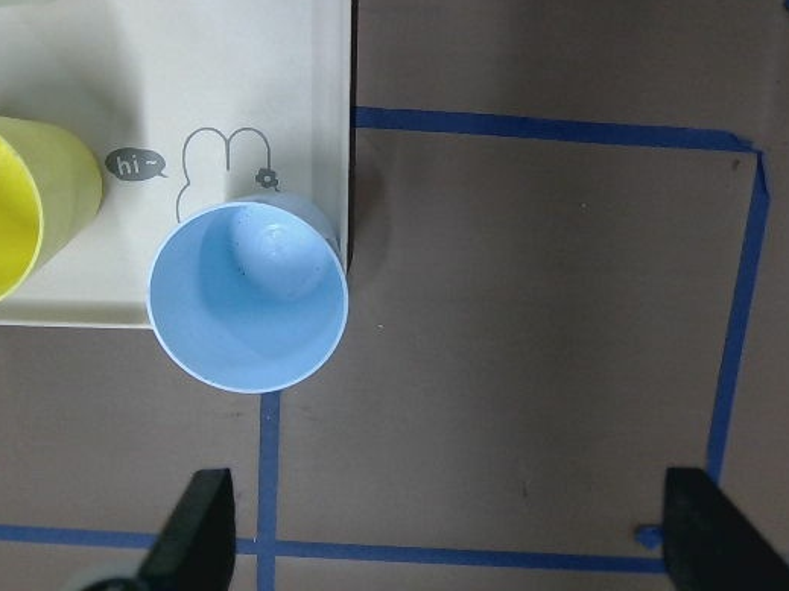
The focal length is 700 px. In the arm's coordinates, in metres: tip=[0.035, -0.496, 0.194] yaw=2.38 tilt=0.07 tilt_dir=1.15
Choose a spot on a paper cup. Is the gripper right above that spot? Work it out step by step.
Paper cup: at (6, 189)
Going straight down, the gripper lands at: (418, 272)
Error right in the image ≈ -0.193 m
Error up in the image ≈ 0.049 m
Image right, in the arm's axes = (cos(yaw), sin(yaw)) = (cos(2.38), sin(2.38)) = (-0.724, 0.690)
Image up, in the arm's axes = (-sin(yaw), cos(yaw)) = (-0.690, -0.724)
Move = error right * image right + error up * image up = -0.193 * (-0.724, 0.690) + 0.049 * (-0.690, -0.724) = (0.106, -0.169) m
New position = tip + move = (0.035, -0.496) + (0.106, -0.169) = (0.141, -0.665) m
Length of the move = sqrt(0.106^2 + (-0.169)^2) = 0.199 m
Lined up (within 0.02 m)? 0.199 >= 0.02, so no
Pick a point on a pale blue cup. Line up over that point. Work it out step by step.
Pale blue cup: at (250, 295)
Going straight down, the gripper lands at: (418, 272)
Error right in the image ≈ -0.084 m
Error up in the image ≈ -0.006 m
Image right, in the arm's axes = (cos(yaw), sin(yaw)) = (cos(2.38), sin(2.38)) = (-0.724, 0.690)
Image up, in the arm's axes = (-sin(yaw), cos(yaw)) = (-0.690, -0.724)
Move = error right * image right + error up * image up = -0.084 * (-0.724, 0.690) + (-0.006) * (-0.690, -0.724) = (0.065, -0.054) m
New position = tip + move = (0.035, -0.496) + (0.065, -0.054) = (0.100, -0.550) m
Length of the move = sqrt(0.065^2 + (-0.054)^2) = 0.085 m
Lined up already (within 0.02 m)? 0.085 >= 0.02, so no
